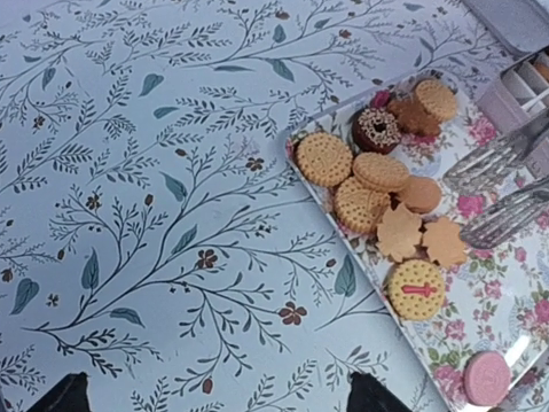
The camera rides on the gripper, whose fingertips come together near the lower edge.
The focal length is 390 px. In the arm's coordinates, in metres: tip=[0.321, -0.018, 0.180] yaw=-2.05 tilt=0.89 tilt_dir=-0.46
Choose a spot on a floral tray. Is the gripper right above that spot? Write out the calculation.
Floral tray: pixel (515, 293)
Where the gripper would land: (225, 381)
Gap right in the image ≈ 0.251 m
Gap up in the image ≈ 0.047 m
Image right, in the arm's axes = (cos(yaw), sin(yaw)) = (cos(-2.05), sin(-2.05)) = (-0.461, -0.887)
Image up, in the arm's axes = (-sin(yaw), cos(yaw)) = (0.887, -0.461)
Move = gap right · image right + gap up · image up = 0.251 · (-0.461, -0.887) + 0.047 · (0.887, -0.461) = (-0.074, -0.244) m
Goal = tip + move = (0.321, -0.018) + (-0.074, -0.244) = (0.247, -0.262) m
Distance to move = √((-0.074)² + (-0.244)²) = 0.255 m
Lined up (within 0.02 m)? 0.255 ≥ 0.02, so no
